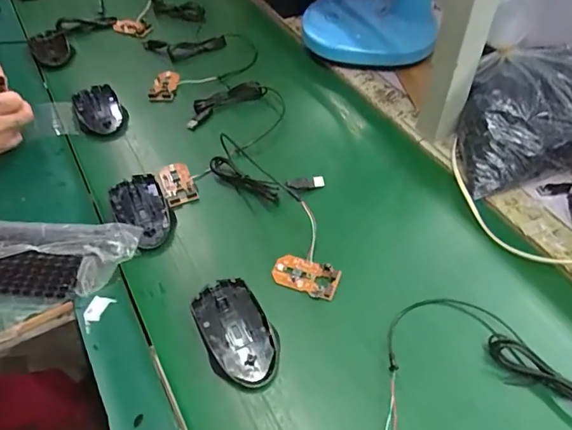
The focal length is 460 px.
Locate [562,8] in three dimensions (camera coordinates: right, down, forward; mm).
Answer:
(363, -270, 608)

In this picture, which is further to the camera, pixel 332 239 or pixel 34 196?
pixel 332 239

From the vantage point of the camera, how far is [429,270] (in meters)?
0.620

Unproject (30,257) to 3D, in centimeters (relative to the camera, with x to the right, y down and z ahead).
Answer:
(-27.6, 4.6, 50.1)

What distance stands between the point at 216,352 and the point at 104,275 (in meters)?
0.143

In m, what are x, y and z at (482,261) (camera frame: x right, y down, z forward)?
(0.241, 0.057, 0.571)

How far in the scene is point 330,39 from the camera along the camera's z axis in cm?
73.7

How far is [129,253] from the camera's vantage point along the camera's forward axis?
0.489 meters

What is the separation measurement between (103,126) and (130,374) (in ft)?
1.254

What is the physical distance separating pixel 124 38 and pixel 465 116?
0.588m

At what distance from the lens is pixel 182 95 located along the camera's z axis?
2.295 feet

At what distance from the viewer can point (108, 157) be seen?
0.637 meters

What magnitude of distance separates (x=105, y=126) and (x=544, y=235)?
58.7cm

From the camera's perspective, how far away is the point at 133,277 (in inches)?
19.55

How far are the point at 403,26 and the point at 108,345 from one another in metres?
0.621

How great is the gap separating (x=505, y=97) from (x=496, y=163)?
0.080m

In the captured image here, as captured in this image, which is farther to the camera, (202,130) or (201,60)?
(201,60)

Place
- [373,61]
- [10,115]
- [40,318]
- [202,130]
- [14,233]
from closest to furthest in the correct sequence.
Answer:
[40,318] → [14,233] → [10,115] → [202,130] → [373,61]

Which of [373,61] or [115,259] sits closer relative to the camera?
[115,259]

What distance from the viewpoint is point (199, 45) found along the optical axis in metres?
0.775

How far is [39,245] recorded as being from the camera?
1.661 feet

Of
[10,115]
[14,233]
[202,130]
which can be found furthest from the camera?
[202,130]

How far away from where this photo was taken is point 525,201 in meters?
0.543
